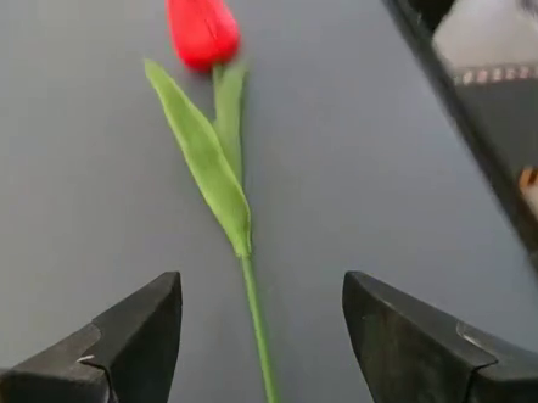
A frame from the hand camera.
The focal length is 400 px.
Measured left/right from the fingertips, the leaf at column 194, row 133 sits 25 millimeters left.
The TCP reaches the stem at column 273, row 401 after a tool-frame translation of 7 millimeters right, 55 millimeters down and 16 millimeters forward.
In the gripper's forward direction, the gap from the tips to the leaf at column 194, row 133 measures 84 millimeters.
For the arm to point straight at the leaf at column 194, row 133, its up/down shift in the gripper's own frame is 33 millimeters up.
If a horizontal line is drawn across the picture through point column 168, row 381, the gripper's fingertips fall above it.
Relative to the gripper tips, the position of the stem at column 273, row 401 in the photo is lower.
